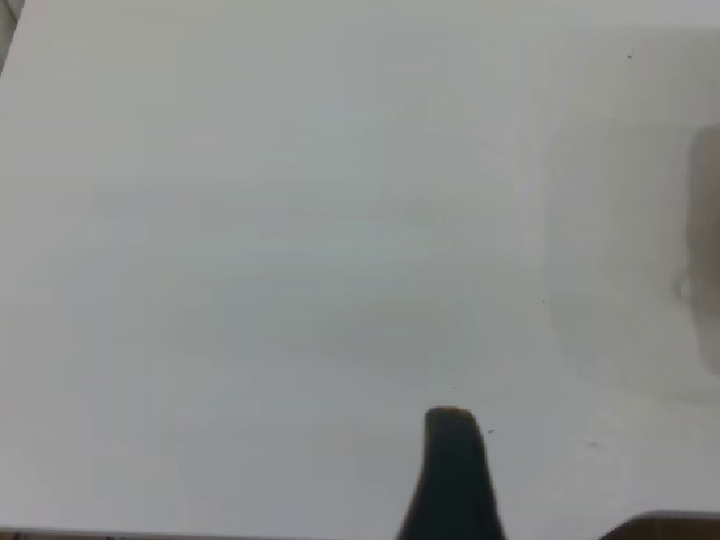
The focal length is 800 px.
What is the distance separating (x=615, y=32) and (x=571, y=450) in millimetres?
334

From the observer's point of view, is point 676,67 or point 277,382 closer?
point 277,382

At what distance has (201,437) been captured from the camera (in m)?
0.473

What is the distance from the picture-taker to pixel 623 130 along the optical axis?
0.579 m

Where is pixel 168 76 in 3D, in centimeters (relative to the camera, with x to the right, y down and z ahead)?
(-14.3, -14.5, 60.3)

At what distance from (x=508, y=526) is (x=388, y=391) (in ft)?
0.335

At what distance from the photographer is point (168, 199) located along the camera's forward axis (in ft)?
1.808

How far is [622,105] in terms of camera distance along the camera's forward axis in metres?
0.590

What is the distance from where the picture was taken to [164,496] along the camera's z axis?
458mm

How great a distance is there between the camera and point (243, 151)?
1.874ft

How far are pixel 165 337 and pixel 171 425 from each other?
0.057 m

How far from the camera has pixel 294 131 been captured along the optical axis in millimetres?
580

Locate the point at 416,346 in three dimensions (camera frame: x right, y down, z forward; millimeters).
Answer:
(35, 48, 501)

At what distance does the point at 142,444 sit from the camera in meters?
0.472

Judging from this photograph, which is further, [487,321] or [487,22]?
[487,22]

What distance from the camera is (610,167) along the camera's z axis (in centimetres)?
56.5

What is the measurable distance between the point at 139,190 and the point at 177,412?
0.164 metres

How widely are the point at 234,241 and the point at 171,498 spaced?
6.71 inches

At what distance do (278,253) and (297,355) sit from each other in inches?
2.93

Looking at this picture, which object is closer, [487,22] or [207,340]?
[207,340]

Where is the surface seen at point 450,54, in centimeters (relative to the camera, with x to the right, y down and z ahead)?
(6.9, -16.4, 61.4)
